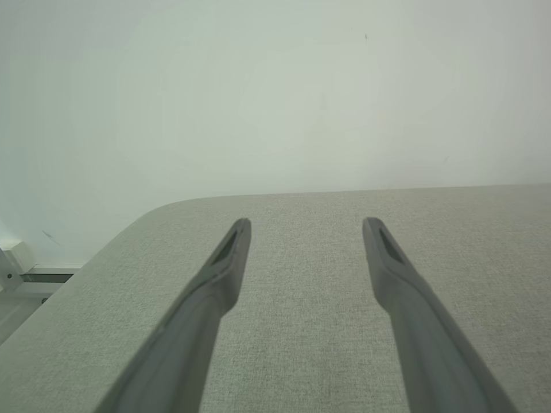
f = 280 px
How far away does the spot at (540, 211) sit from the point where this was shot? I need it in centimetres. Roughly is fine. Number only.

34

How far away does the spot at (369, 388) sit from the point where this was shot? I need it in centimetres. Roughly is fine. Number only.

18

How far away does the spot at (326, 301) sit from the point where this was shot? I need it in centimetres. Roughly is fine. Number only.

25

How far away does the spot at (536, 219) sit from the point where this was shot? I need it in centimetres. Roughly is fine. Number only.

32

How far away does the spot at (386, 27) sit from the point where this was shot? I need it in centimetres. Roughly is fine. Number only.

52

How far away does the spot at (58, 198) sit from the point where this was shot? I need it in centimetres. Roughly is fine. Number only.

79

